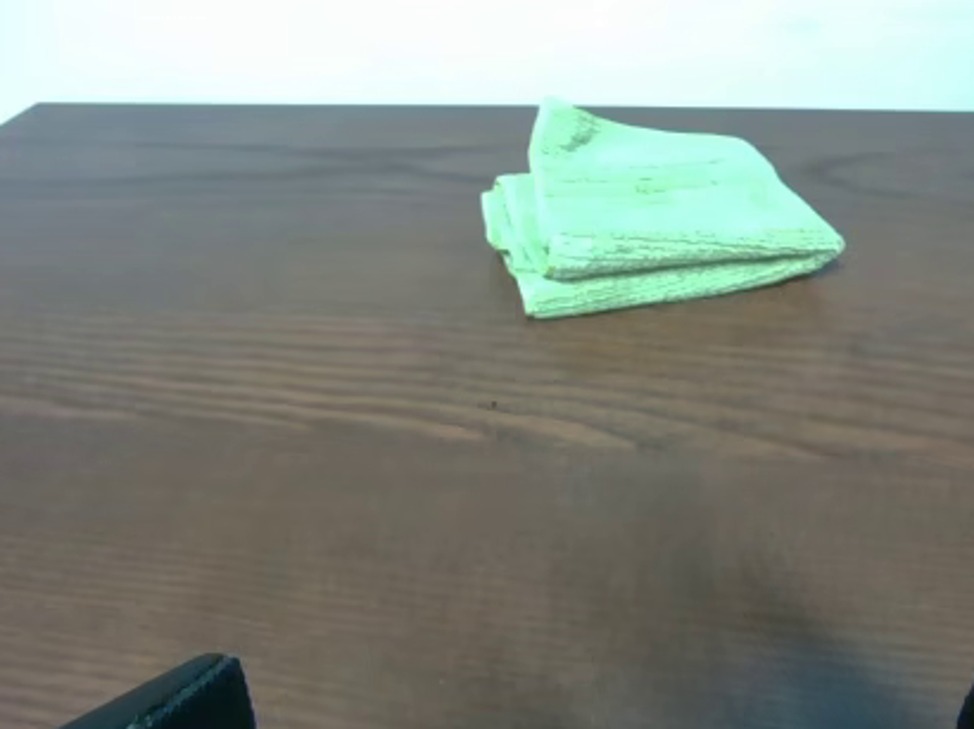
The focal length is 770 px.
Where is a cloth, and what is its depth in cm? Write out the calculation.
Position in the image: (647, 214)
Opposite edges: (486, 218), (778, 177)
Span in pixels = √((778 - 486)² + (218 - 177)²) = 295 px
Real span ≈ 15.3 cm
Depth = focal length · real span / span in pixels = 770 · 15.3 / 295 = 39.9 cm
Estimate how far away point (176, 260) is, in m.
0.43
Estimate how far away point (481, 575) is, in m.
0.27
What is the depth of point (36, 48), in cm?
60.7
